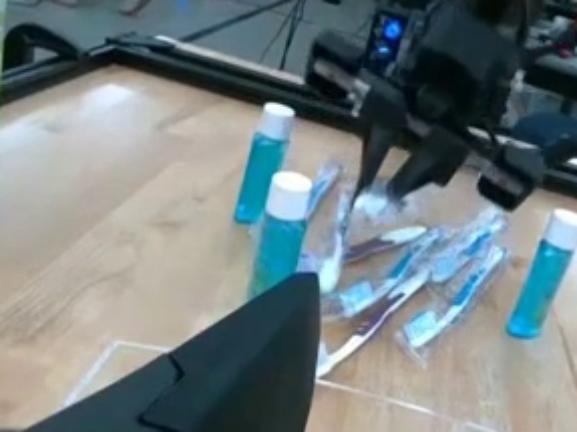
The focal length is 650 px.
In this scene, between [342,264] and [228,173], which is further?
[228,173]

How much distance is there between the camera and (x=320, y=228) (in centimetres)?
52.4

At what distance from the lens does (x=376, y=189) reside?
0.422m

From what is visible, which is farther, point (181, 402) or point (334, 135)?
point (334, 135)

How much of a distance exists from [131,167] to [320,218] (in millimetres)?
158

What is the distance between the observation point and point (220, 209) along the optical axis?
1.707 ft

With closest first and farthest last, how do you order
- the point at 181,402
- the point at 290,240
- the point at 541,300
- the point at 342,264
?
the point at 181,402, the point at 290,240, the point at 541,300, the point at 342,264

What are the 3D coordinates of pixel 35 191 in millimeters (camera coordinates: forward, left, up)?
(491, 173, 18)

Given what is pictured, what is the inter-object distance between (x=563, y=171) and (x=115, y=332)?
57.6 centimetres

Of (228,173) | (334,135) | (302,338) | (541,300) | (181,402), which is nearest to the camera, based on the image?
(181,402)

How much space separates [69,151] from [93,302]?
203mm

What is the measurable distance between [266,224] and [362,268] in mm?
134

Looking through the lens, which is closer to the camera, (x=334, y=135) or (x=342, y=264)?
(x=342, y=264)

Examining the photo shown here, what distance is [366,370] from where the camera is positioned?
0.382 meters

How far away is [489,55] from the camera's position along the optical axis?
1.293ft

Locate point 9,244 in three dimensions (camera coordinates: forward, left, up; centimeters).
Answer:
(43.0, 16.6, -1.6)

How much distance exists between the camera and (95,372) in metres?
0.345

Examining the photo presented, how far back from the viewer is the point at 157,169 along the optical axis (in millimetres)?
564

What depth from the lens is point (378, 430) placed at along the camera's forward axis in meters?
0.341

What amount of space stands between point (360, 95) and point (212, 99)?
0.341 metres

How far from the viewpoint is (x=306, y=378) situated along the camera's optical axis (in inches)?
3.86

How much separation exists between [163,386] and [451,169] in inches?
15.10

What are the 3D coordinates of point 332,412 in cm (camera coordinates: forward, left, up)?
(34.6, -2.4, -10.2)
